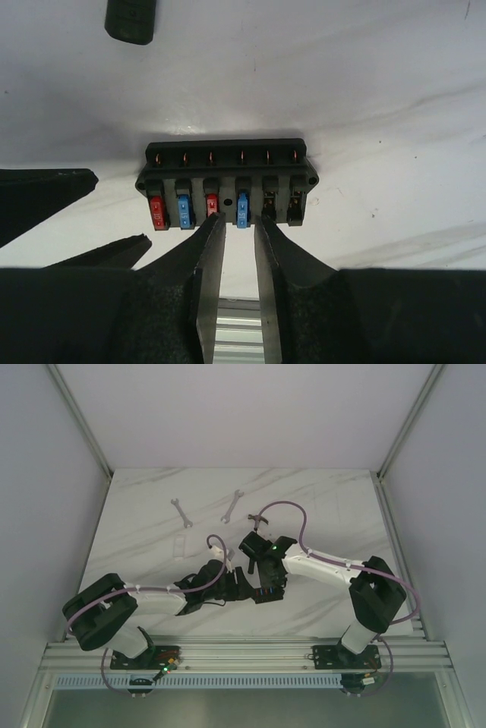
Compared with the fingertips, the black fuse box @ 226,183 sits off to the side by 4 millimeters to the left.
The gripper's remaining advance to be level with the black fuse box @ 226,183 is 24 millimeters.
